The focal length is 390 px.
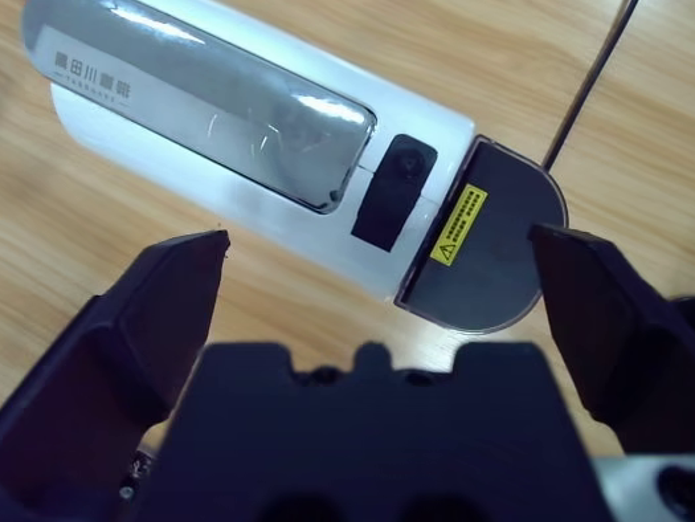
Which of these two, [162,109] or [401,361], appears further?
[401,361]

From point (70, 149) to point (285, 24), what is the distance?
0.850 ft

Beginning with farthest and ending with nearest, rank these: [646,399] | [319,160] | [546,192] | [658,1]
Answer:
[658,1]
[546,192]
[319,160]
[646,399]

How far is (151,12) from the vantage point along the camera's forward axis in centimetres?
18.0

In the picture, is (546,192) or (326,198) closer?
(326,198)

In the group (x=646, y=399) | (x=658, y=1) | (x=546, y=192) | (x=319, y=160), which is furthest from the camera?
(x=658, y=1)

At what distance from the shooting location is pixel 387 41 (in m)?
0.379

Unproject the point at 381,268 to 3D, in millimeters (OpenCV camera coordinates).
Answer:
(15, 3, 175)

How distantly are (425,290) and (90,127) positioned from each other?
18.7 cm

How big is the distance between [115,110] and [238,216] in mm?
71

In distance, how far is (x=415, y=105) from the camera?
176 millimetres

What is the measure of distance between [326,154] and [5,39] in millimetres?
491

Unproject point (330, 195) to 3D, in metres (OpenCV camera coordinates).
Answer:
(-0.007, -0.028, 0.169)

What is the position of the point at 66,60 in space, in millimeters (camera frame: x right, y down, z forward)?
(-124, -89, 179)

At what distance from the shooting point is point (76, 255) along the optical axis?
43.1cm

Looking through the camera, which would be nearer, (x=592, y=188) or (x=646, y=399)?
(x=646, y=399)

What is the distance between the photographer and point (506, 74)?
364mm

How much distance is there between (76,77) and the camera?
18.1cm

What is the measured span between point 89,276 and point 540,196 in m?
0.439

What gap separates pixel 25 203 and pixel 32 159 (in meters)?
0.047

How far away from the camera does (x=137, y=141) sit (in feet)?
0.617

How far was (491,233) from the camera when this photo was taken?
0.690ft

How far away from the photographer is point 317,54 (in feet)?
0.612
